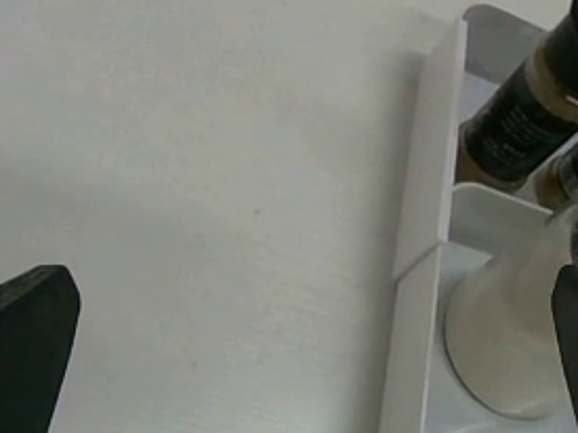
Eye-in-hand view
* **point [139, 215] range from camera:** 0.315 meters
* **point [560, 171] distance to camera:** 0.371 meters
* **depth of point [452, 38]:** 0.360 meters
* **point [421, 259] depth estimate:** 0.316 meters
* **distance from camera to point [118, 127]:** 0.330 meters
